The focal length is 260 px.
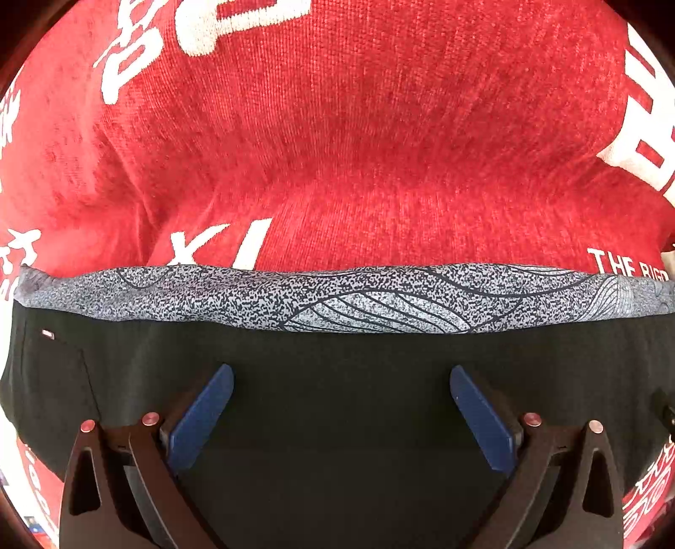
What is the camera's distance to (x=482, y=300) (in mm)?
97

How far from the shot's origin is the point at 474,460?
8.4cm

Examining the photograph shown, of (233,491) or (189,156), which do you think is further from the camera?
(189,156)

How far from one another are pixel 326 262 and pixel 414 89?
0.106 metres

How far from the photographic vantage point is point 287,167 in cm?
15.0

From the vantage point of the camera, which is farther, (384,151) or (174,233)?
(174,233)

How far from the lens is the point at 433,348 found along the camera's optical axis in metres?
0.102

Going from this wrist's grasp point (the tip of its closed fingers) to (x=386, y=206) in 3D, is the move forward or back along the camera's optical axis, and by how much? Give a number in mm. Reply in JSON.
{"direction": "forward", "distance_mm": 27}

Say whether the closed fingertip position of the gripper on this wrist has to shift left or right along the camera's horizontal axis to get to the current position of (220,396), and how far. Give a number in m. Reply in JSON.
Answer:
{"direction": "left", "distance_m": 0.048}

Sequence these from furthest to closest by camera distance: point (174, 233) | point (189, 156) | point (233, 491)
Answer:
1. point (174, 233)
2. point (189, 156)
3. point (233, 491)

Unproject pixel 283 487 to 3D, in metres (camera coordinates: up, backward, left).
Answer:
(-0.088, -0.087, 0.023)

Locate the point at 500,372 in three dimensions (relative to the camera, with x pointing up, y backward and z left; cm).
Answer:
(-3.7, -9.3, -7.2)

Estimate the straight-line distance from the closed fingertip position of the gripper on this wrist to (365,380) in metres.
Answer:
0.032

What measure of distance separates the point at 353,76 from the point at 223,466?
0.194 metres

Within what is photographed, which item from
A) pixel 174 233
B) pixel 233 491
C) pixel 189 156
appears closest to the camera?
pixel 233 491

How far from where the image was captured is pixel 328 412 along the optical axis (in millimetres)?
97

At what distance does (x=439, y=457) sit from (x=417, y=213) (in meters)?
0.137

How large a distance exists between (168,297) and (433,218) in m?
0.157

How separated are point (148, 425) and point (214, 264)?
0.365 ft

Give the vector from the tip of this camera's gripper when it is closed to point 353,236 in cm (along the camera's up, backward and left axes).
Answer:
(6.4, -1.9, -1.0)

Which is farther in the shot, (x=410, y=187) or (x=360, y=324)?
(x=410, y=187)

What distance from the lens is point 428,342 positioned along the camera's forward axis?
103 mm

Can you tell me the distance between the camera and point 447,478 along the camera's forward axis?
0.083m

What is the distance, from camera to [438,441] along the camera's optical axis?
0.090m

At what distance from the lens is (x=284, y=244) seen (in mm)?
152

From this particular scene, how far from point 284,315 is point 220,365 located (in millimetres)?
37

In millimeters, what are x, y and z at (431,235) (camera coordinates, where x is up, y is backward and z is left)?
(31, -146, -57)
